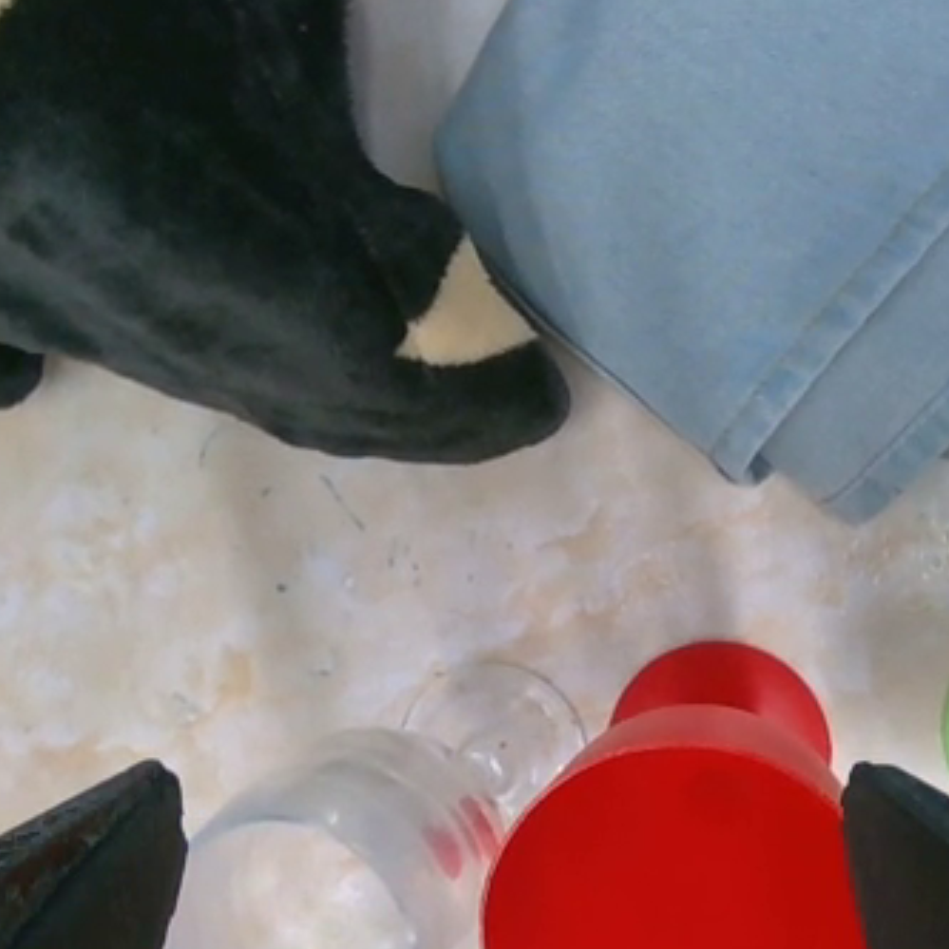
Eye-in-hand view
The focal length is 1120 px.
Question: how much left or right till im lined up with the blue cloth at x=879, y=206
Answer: right: 99 mm

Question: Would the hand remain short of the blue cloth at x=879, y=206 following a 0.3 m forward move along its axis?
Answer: no

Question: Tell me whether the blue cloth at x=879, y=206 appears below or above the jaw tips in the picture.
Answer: above

